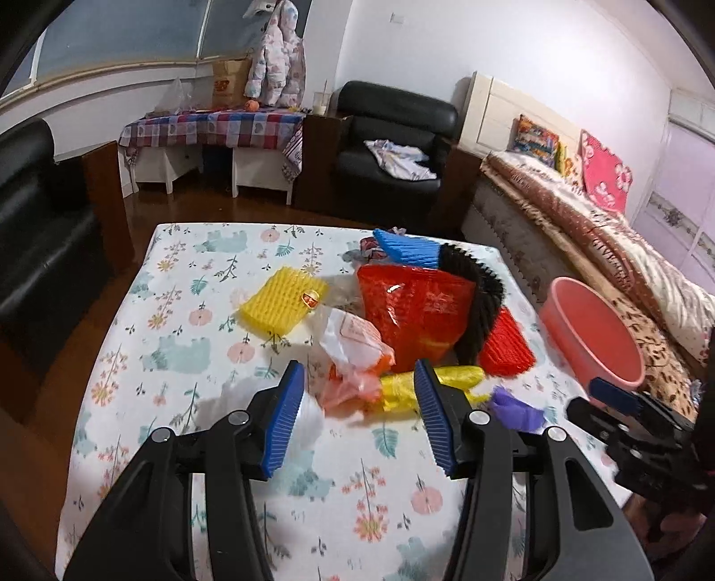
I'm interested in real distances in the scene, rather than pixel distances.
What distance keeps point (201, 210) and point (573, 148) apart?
2.638 metres

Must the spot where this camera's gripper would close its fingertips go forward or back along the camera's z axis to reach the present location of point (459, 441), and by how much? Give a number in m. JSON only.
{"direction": "back", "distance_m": 0.063}

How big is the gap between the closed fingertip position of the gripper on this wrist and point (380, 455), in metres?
0.088

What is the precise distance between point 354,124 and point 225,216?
0.950 metres

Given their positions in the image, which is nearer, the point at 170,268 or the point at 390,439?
the point at 390,439

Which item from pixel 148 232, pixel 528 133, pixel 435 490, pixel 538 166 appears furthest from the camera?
pixel 528 133

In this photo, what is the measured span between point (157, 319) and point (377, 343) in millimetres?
203

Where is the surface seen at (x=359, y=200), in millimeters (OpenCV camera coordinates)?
(5, -487, 1363)

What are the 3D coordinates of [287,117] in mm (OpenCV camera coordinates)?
(-355, -885, 1136)

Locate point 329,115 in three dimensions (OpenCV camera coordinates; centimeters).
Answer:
(-14.3, -87.8, 114.1)

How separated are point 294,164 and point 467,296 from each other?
130.9 cm

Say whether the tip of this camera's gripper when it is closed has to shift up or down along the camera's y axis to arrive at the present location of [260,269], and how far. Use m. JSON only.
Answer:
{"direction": "up", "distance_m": 0.063}

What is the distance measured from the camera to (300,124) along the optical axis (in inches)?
45.50

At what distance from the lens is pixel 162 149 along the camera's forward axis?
120.8 centimetres

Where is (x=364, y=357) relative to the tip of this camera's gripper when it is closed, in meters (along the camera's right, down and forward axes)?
(0.004, 0.007, 0.051)

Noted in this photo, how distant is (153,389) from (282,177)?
4.733ft

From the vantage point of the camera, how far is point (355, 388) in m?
0.175

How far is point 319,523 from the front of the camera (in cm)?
12.4

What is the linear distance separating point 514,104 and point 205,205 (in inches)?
84.35

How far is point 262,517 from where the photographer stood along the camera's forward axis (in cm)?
11.9

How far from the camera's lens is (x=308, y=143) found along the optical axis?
46.87 inches

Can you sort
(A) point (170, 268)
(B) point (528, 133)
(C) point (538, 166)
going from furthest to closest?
(B) point (528, 133)
(C) point (538, 166)
(A) point (170, 268)

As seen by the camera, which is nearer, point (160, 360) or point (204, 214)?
point (160, 360)

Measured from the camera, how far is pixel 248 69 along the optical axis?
3.792ft

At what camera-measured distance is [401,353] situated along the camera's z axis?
213 millimetres

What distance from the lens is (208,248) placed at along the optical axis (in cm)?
29.4

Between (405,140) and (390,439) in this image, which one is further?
(405,140)
